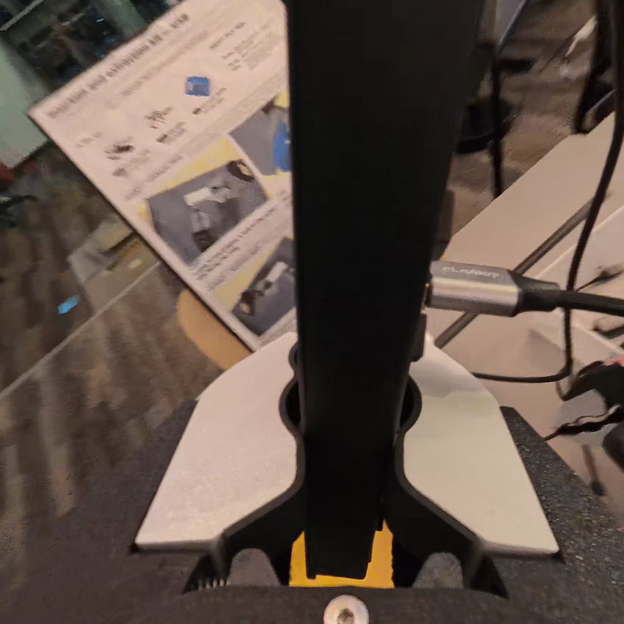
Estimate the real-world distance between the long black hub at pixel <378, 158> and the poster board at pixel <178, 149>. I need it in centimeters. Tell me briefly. About 44.2 cm, straight-line.
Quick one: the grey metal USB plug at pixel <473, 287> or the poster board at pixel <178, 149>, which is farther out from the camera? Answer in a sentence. It's the poster board.
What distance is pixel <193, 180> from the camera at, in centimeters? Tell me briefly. 44.5 cm.
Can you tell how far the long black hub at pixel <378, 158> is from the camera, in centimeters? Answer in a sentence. The depth is 5.5 cm.
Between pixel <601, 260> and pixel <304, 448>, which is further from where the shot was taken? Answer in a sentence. I think pixel <601, 260>.
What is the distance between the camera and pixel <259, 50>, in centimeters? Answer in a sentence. Its depth is about 45.7 cm.
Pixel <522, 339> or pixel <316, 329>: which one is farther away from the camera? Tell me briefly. Pixel <522, 339>.
